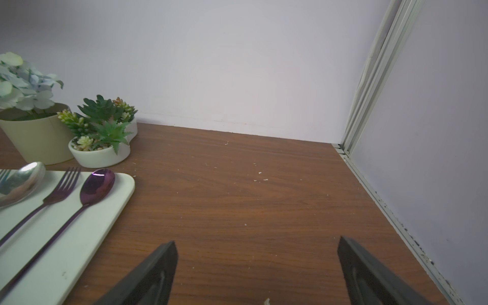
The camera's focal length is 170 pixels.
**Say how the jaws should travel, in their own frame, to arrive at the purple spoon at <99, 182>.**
left by 0.230 meters, down by 0.061 meters, forward by 0.144 meters

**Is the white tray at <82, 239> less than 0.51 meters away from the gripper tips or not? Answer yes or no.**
yes

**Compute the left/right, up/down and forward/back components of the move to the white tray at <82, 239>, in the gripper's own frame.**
left by 0.209 meters, down by 0.093 meters, forward by 0.078 meters

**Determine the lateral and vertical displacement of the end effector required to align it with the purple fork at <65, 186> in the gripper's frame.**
left by 0.290 meters, down by 0.072 meters

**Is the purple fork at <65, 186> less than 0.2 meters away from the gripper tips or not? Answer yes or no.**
no

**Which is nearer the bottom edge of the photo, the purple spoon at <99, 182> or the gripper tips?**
the gripper tips

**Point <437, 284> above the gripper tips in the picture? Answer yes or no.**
no

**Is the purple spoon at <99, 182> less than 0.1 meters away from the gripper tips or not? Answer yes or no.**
no

